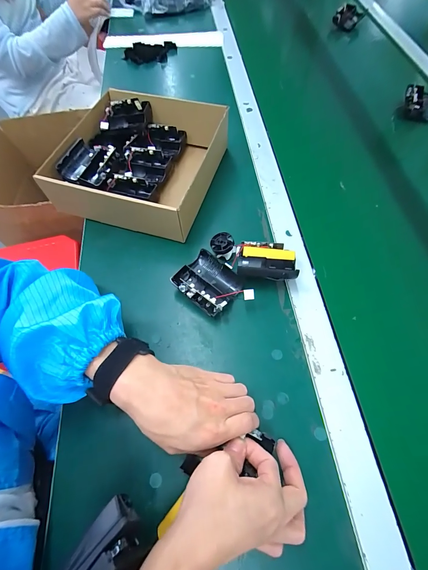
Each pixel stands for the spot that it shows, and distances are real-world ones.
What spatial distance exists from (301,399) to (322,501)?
96 mm

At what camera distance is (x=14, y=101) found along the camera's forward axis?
916 mm

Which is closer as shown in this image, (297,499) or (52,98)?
(297,499)

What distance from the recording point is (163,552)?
0.628 ft

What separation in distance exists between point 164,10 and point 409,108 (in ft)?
2.390

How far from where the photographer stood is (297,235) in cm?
42.6

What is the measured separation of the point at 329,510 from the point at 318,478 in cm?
2.7

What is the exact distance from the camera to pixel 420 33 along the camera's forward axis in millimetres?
890

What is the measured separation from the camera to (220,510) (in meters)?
0.201

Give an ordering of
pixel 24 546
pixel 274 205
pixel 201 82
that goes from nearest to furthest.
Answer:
pixel 24 546 < pixel 274 205 < pixel 201 82

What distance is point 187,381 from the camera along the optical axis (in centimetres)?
26.7

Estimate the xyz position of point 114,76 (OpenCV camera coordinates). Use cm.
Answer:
(-25.5, -53.2, 70.4)

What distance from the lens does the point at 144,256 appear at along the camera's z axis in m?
0.424

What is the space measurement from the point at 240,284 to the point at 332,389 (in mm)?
171

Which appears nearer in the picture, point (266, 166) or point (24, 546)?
point (24, 546)

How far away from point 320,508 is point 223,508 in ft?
0.459

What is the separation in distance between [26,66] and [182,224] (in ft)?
2.861

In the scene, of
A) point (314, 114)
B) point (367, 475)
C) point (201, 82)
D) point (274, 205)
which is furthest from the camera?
point (314, 114)

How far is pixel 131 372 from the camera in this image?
0.245 meters

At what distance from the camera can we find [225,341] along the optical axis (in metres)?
0.358

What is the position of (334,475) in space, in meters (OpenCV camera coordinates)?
(0.126, 0.199, 0.289)

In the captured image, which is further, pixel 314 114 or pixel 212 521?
pixel 314 114

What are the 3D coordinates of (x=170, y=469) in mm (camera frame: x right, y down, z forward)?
(-47, 198, 295)
